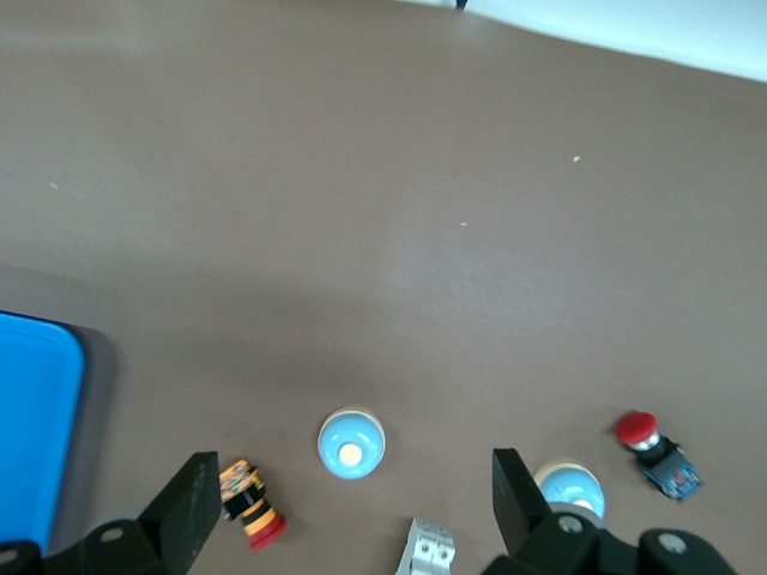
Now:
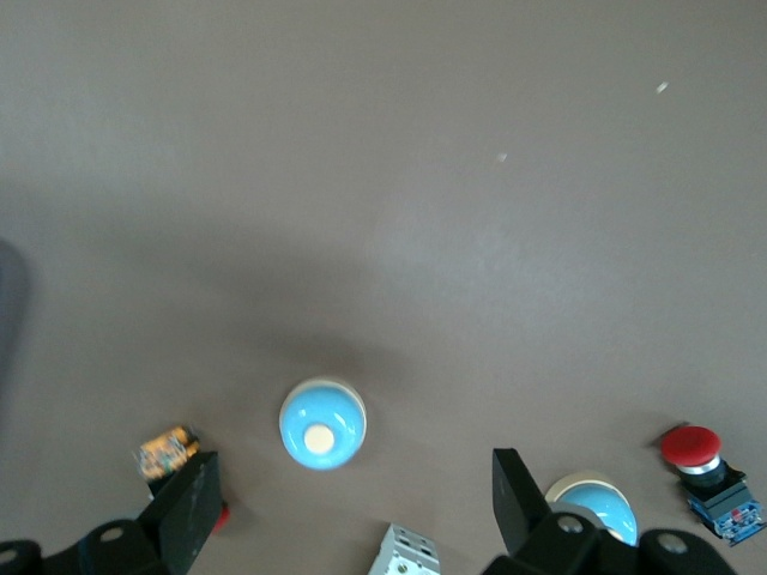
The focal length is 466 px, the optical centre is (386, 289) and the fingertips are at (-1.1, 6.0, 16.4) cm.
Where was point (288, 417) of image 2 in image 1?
[324, 441]
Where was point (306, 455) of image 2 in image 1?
[341, 469]
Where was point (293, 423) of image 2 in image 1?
[328, 445]
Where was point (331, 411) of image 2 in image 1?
[357, 433]
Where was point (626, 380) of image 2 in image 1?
[581, 382]
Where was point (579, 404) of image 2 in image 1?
[548, 405]
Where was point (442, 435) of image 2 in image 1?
[445, 442]
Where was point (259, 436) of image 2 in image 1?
[303, 459]
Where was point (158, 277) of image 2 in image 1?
[213, 342]
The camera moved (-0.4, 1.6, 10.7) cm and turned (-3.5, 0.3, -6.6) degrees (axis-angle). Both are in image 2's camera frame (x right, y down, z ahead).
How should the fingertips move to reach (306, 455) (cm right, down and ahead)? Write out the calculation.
Same point in image 1: (341, 469)
Lens distortion: small
Without the rotation = (341, 469) rotated by (3.5, -0.3, 6.6) degrees = (321, 431)
Disparity in y = 431 - 455 = -24 px
Pixels from centre = 431 - 289 = 142 px
Depth = (focal length * move down - pixels from centre * move ahead) / disparity = (466 * 1.6 - 142 * 10.7) / (-24) = (745.6 - 1519.4) / (-24) = -773.8 / (-24) = 32.2 cm
Right of the camera = (x - centre x) * depth / focal length = (306 - 386) * 32.2 / 466 = -5.5 cm
Down from the camera = (y - centre y) * depth / focal length = (455 - 289) * 32.2 / 466 = 11.5 cm
From the fingertips = (right, down, depth) - fingertips = (-5.5, 11.5, 32.2) - (-1.1, 6.0, 16.4) = (-4.4, 5.5, 15.8) cm
Would the fingertips close on that exact spot? no
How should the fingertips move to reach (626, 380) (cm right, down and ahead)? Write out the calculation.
Same point in image 1: (581, 382)
Lens distortion: small
Without the rotation = (581, 382) rotated by (3.5, -0.3, 6.6) degrees = (566, 374)
Disparity in x = 566 - 626 = -60 px
Pixels from centre = 566 - 386 = 180 px
Depth = (focal length * move right - pixels from centre * move ahead) / disparity = (466 * (-0.4) - 180 * 10.7) / (-60) = (-186.4 - 1926) / (-60) = -2112.4 / (-60) = 35.2 cm
Right of the camera: about 18.3 cm
Down from the camera: about 7.0 cm
From the fingertips = (right, down, depth) - fingertips = (18.3, 7.0, 35.2) - (-1.1, 6.0, 16.4) = (19.4, 1.0, 18.8) cm
Would the fingertips close on that exact spot? no
